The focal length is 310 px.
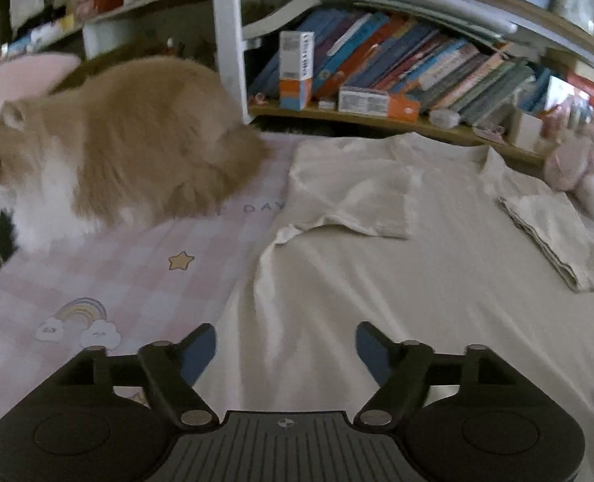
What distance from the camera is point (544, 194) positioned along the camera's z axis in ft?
1.289

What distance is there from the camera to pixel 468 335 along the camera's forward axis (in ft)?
0.684

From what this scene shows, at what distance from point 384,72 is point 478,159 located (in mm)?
230

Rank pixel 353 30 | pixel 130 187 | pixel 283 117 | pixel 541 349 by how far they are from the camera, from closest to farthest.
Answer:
pixel 541 349
pixel 130 187
pixel 353 30
pixel 283 117

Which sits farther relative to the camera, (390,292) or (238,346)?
(390,292)

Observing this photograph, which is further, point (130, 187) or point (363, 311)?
point (130, 187)

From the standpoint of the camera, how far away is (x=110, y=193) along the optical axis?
29.9cm

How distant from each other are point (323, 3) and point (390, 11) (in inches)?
4.83

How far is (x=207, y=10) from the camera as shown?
0.584m

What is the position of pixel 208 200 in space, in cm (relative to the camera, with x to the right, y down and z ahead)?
(-10.0, -4.6, 33.8)

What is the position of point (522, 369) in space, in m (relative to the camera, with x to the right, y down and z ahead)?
(0.181, 0.099, 0.179)

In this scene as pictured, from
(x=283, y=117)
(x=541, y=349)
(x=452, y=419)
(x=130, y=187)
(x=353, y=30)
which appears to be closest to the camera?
(x=452, y=419)

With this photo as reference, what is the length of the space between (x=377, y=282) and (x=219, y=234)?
16.3cm

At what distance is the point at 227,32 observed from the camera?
416 mm

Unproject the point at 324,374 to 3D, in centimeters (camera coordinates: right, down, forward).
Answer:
(1.9, 8.7, 18.7)

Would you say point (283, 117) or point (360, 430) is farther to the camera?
point (283, 117)

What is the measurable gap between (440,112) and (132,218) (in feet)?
1.707

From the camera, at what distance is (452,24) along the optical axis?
36.9 cm

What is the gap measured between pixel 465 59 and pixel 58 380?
67.7cm

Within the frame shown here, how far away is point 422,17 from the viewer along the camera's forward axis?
16.03 inches

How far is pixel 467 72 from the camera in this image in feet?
1.494

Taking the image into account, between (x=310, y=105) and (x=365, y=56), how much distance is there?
0.473 ft

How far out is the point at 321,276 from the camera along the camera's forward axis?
0.251 meters
